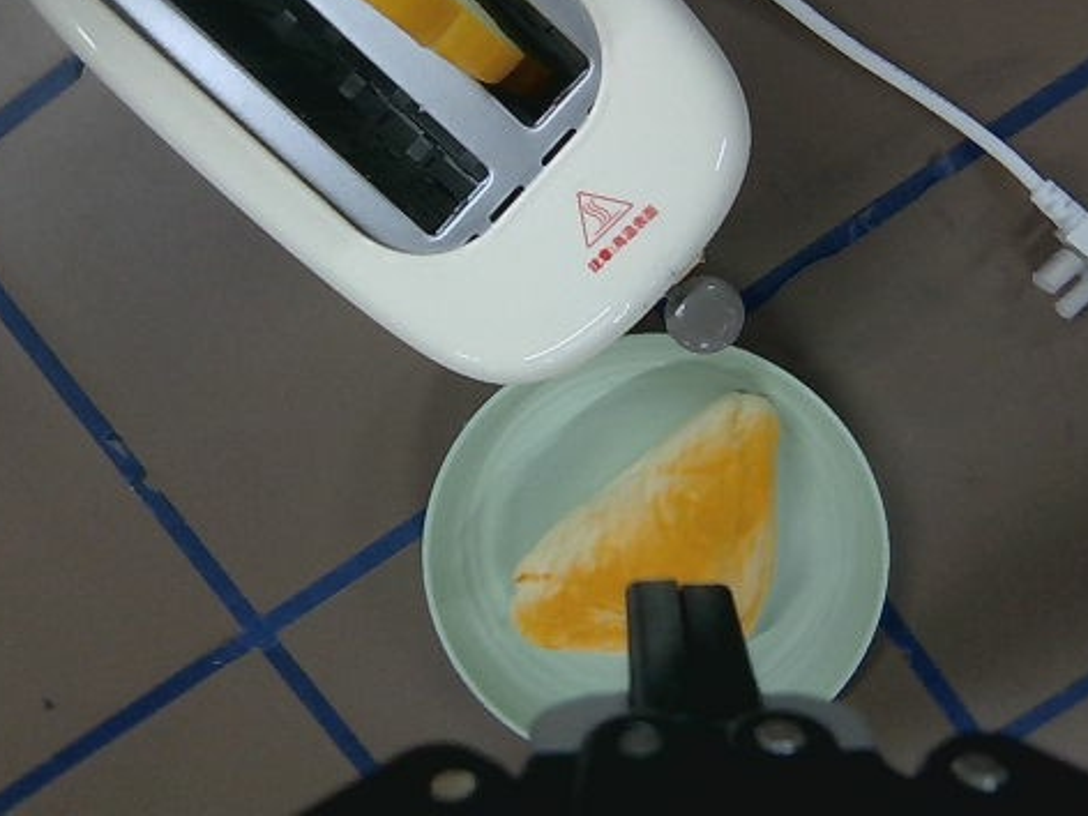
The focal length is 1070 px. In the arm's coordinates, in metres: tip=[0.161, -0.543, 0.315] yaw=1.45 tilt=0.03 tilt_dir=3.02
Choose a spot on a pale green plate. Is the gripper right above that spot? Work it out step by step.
Pale green plate: pixel (545, 441)
Going straight down, the gripper lands at: (630, 342)
Error right in the image ~ -0.038 m
Error up in the image ~ -0.046 m
Image right, in the arm's axes = (cos(yaw), sin(yaw)) = (cos(1.45), sin(1.45)) = (0.121, 0.993)
Image up, in the arm's axes = (-sin(yaw), cos(yaw)) = (-0.993, 0.121)
Move = error right * image right + error up * image up = -0.038 * (0.121, 0.993) + (-0.046) * (-0.993, 0.121) = (0.041, -0.043) m
Goal = tip + move = (0.161, -0.543) + (0.041, -0.043) = (0.202, -0.586) m
Distance to move = sqrt(0.041**2 + (-0.043)**2) = 0.059 m
Lined up (within 0.02 m)? 0.059 >= 0.02, so no
